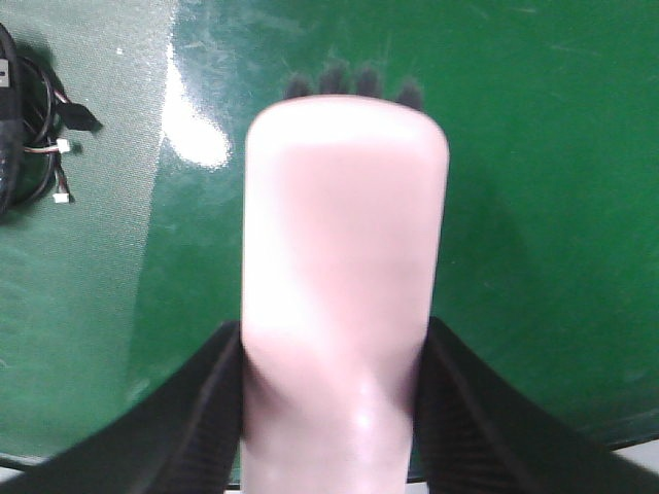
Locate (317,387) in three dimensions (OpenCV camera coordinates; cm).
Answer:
(-0.2, 2.7, 8.6)

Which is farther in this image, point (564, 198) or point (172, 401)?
point (564, 198)

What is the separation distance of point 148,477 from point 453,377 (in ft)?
0.181

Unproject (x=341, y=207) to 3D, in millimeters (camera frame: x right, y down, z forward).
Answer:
(3, -5, 104)

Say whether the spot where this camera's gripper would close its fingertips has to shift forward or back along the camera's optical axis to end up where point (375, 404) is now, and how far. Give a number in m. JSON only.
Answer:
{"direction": "back", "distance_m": 0.039}

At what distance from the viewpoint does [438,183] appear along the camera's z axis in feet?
0.359

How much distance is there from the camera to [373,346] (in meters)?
0.110

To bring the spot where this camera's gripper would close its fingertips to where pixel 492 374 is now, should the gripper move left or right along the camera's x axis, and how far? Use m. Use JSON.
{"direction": "right", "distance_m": 0.031}

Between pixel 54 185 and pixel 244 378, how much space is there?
202 mm

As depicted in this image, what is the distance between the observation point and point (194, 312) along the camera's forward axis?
0.277 metres

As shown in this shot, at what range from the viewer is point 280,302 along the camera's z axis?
108mm

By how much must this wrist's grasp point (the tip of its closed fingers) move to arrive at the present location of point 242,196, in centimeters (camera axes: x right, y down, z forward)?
(-4.5, -4.8, 14.7)

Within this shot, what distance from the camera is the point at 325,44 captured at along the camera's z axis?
25.6cm

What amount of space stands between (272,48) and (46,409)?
9.13 inches

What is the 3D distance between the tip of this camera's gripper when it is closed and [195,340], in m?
0.178

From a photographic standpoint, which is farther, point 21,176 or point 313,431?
point 21,176

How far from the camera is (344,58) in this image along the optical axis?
256mm

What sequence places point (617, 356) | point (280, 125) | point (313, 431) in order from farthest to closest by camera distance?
1. point (617, 356)
2. point (280, 125)
3. point (313, 431)

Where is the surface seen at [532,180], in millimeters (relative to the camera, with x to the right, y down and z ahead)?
(105, -26, 265)

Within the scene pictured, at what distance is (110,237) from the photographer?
0.891 feet

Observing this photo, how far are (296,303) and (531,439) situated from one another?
0.165 feet

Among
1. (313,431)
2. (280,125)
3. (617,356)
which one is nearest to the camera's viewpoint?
(313,431)

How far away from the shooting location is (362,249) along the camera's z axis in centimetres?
10.5

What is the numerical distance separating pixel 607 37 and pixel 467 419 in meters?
0.242

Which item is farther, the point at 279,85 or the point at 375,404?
the point at 279,85

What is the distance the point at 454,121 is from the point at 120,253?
0.615 ft

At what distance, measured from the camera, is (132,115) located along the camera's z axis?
26.2 centimetres
